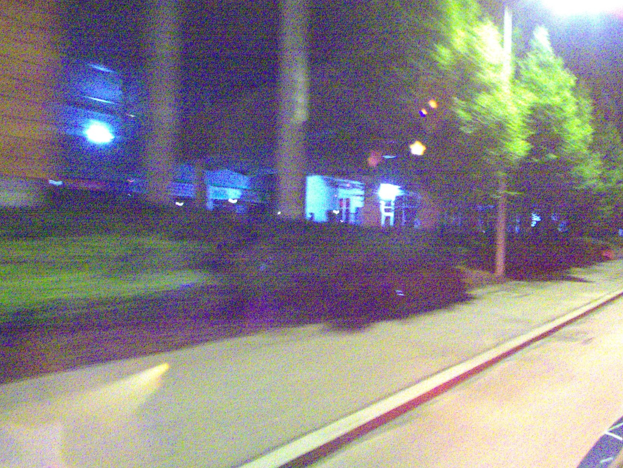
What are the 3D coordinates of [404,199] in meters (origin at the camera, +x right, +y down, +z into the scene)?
(2.25, -0.81, 10.04)

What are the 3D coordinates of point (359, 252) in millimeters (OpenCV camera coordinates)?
(984, 352, 8338)

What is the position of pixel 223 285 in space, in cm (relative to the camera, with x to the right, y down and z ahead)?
(-133, 75, 609)

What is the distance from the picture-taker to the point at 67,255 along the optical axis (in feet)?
17.6

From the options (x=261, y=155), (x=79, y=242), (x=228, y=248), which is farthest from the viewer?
(x=261, y=155)

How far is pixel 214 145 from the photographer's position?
78.9 feet

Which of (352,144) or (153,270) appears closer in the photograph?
(153,270)

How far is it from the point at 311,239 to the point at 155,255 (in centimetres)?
404

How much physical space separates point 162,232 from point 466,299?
610cm

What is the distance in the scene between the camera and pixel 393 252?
365 inches

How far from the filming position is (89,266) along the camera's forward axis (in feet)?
16.7

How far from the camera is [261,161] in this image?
29.2m

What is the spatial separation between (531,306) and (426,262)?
3.07 metres

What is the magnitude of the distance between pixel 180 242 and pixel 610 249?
24.4 metres

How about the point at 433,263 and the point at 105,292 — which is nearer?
the point at 105,292

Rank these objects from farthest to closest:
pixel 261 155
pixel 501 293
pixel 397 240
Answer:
pixel 261 155, pixel 397 240, pixel 501 293

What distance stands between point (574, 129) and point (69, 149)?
34.7m

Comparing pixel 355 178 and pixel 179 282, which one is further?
pixel 355 178

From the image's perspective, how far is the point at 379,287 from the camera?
8.19 metres

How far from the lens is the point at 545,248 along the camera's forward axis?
16559 mm

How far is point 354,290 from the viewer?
7.65m

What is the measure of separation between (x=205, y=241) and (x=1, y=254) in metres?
3.32

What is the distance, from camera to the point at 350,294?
7.43 metres
